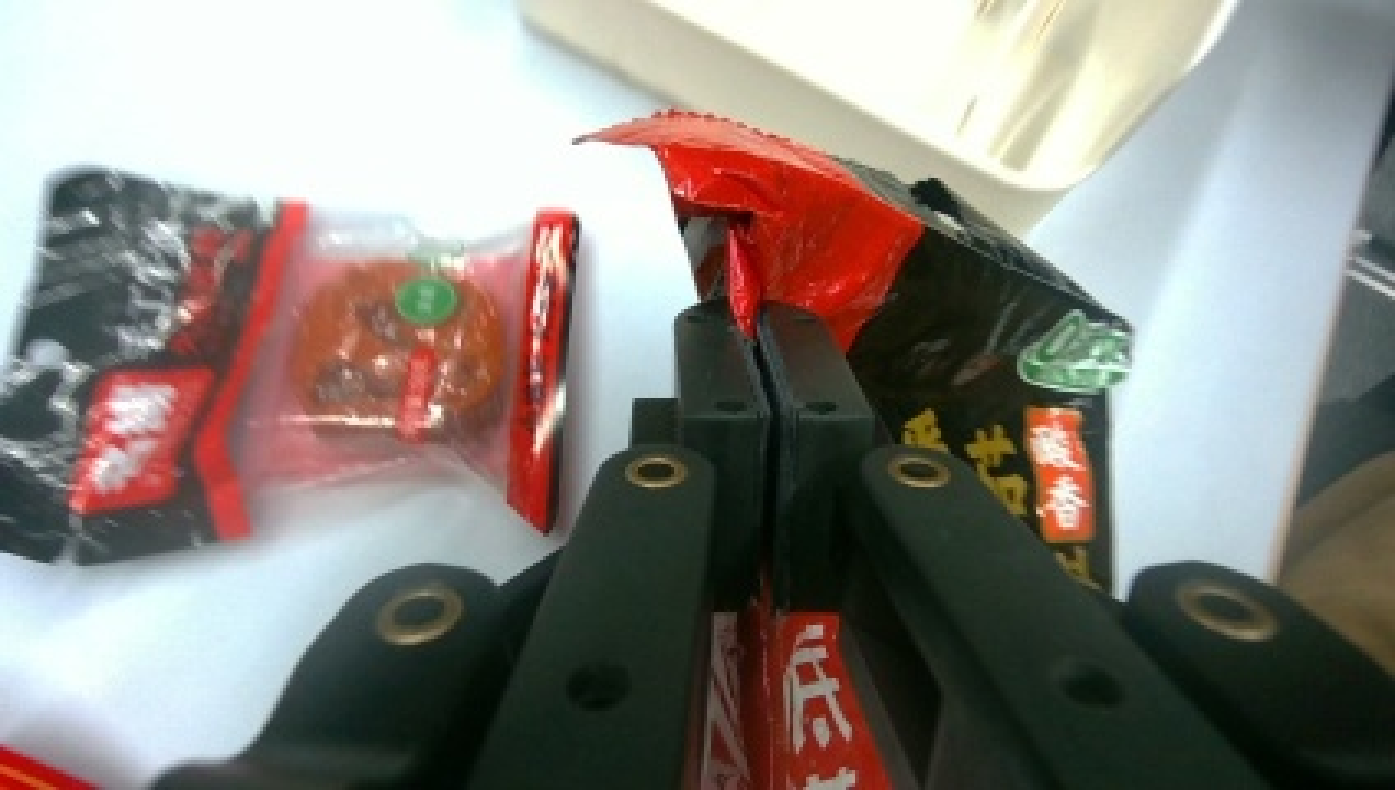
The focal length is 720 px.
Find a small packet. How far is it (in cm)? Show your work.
Location: (412, 353)
Endpoints: (266, 346), (564, 372)
Size in the image = √((564 - 266)² + (372 - 346)²) = 299 px
Physical size ≈ 8.6 cm
Distance = focal length · physical size / size in the image = 720 · 8.6 / 299 = 20.7 cm
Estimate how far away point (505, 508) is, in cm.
20.8
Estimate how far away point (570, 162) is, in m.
0.26
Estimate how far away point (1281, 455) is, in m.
0.23
